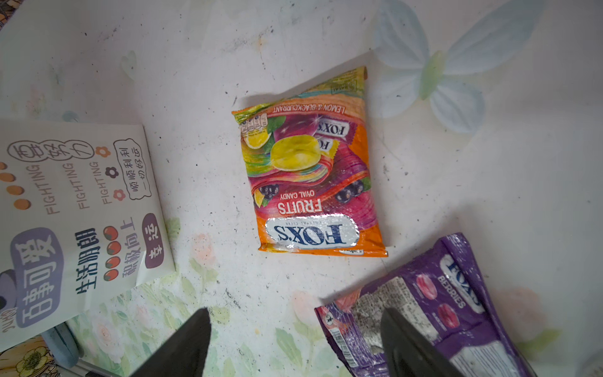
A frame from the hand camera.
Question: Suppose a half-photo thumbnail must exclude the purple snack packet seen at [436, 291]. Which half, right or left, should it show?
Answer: left

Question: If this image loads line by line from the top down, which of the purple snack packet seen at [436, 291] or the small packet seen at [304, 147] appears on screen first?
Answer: the small packet

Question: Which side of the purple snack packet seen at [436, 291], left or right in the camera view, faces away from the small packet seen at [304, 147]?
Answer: right

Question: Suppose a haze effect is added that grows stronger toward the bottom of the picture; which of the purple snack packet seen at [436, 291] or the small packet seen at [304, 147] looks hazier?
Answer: the purple snack packet

